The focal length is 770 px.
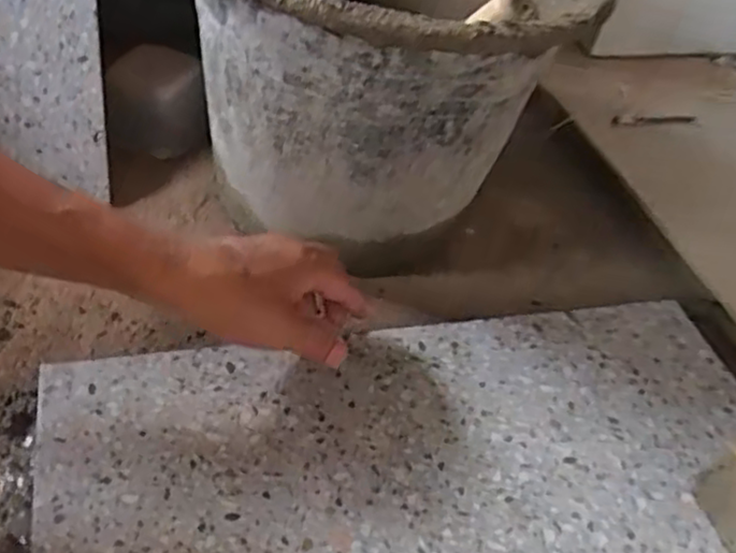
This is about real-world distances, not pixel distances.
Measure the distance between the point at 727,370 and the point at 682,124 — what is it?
339mm

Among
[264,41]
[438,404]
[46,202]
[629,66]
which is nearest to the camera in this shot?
[46,202]

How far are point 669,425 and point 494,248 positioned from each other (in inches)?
9.29

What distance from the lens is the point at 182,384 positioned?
0.525 metres

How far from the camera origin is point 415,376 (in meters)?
0.563

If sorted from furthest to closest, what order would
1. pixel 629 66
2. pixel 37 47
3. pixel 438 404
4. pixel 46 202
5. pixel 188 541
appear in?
pixel 629 66, pixel 37 47, pixel 438 404, pixel 188 541, pixel 46 202

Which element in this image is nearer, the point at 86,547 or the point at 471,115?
the point at 86,547

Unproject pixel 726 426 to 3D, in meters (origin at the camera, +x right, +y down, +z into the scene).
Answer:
(0.247, 0.103, 0.582)

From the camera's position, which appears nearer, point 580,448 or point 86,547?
point 86,547

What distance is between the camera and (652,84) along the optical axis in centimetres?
92.1

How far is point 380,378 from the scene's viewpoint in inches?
21.87

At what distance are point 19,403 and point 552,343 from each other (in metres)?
0.388

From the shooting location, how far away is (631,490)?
53.0 cm

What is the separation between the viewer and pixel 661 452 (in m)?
0.556

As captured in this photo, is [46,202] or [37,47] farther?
[37,47]

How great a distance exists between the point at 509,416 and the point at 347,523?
143 mm

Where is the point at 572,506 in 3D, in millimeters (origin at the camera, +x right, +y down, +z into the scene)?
(125, 142, 513)

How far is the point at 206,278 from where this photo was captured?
424 mm

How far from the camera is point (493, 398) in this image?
56.1 cm

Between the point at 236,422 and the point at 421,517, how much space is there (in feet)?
0.428

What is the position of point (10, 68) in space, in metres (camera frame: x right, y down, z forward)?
(-0.300, -0.175, 0.606)

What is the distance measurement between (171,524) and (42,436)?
103 mm

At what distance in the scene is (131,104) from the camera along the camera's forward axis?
2.284 feet
